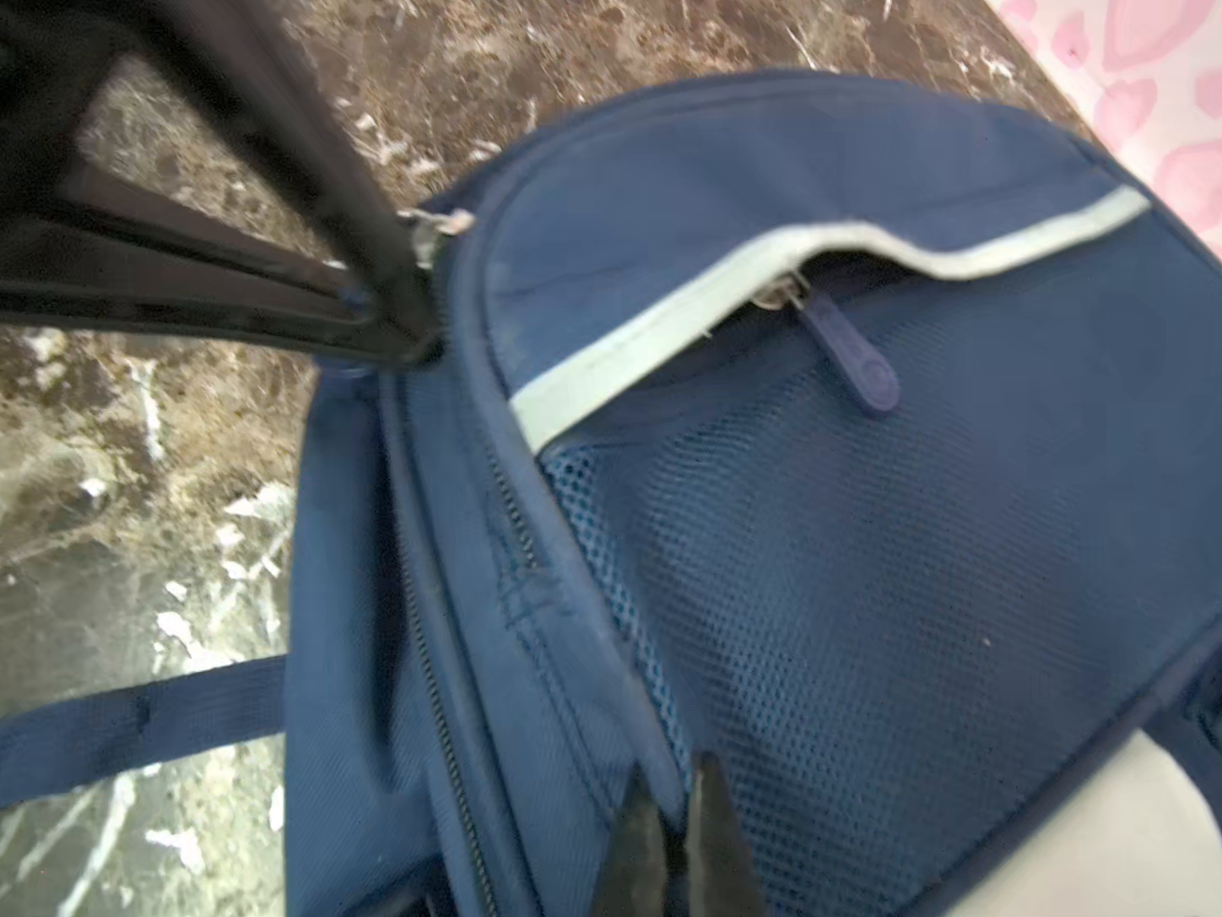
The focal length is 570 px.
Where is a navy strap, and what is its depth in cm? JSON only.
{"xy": [30, 754], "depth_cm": 17.2}
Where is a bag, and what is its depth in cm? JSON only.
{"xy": [846, 483], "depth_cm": 12.5}
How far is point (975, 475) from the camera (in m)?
0.138
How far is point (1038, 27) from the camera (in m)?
0.477
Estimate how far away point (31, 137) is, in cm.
7.4
